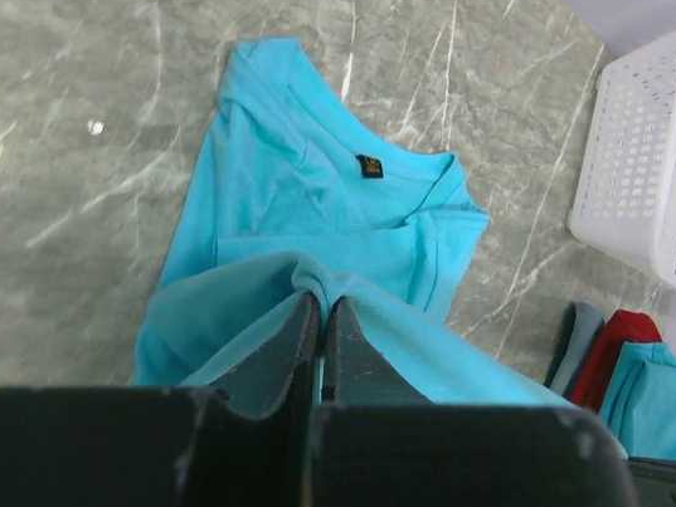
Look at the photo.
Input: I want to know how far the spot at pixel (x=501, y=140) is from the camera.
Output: Approx. 43.9 cm
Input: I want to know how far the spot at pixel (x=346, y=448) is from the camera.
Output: Approx. 3.2 cm
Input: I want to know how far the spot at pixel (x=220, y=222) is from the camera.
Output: Approx. 28.6 cm
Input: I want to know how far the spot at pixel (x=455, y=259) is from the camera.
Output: Approx. 37.4 cm
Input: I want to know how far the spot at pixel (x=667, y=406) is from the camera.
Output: Approx. 48.2 cm
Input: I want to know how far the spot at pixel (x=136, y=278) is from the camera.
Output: Approx. 26.8 cm
